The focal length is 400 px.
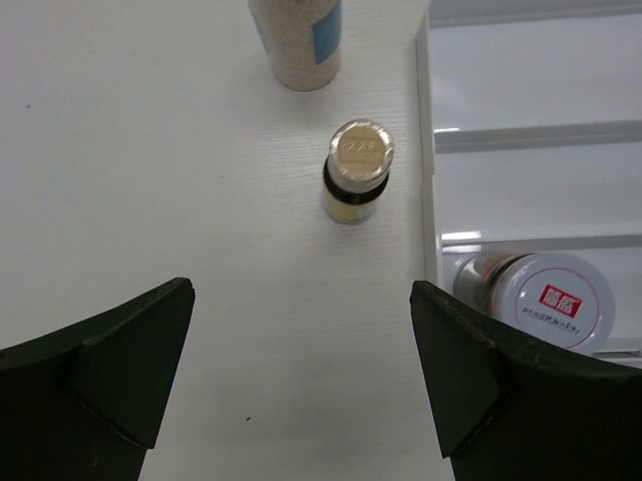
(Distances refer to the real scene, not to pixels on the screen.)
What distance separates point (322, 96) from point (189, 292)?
22.9cm

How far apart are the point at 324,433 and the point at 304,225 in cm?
17.0

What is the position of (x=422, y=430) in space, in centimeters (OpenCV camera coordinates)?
(8.8, 14.9, 31.3)

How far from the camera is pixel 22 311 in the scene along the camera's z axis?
33.6cm

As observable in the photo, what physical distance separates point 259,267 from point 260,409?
117 millimetres

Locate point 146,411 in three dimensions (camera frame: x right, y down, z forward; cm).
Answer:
(-4.8, 4.8, 11.2)

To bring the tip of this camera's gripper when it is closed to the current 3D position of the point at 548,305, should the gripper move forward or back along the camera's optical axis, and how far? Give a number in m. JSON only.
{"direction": "forward", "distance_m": 0.062}

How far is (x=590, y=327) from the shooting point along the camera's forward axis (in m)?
0.210

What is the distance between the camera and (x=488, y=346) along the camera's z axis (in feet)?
0.274

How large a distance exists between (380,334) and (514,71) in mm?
234

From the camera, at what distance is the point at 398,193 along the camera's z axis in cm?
31.8

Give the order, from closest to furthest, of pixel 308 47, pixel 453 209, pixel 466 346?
pixel 466 346
pixel 308 47
pixel 453 209

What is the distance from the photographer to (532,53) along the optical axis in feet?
1.013

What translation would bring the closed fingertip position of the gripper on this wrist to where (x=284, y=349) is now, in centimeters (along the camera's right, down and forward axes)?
(-1.8, 6.9, 17.2)

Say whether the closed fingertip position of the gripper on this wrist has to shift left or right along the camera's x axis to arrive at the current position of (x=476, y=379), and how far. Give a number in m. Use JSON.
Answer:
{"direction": "right", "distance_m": 0.042}

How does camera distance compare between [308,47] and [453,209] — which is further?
[453,209]

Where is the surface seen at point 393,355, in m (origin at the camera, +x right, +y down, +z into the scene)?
(0.064, 0.089, 0.316)

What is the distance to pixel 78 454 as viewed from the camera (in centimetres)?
8.1

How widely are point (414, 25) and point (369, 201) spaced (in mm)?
194

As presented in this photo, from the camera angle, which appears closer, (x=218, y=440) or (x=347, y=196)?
(x=347, y=196)

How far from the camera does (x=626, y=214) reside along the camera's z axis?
30.0 centimetres

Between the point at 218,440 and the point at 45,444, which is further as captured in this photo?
the point at 218,440

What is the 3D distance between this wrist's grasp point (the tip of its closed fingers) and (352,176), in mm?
55

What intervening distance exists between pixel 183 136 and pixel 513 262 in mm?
267

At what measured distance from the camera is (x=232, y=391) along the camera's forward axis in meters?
0.324

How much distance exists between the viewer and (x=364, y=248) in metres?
0.318

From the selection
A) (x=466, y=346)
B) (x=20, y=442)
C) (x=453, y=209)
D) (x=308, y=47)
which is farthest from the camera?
(x=453, y=209)
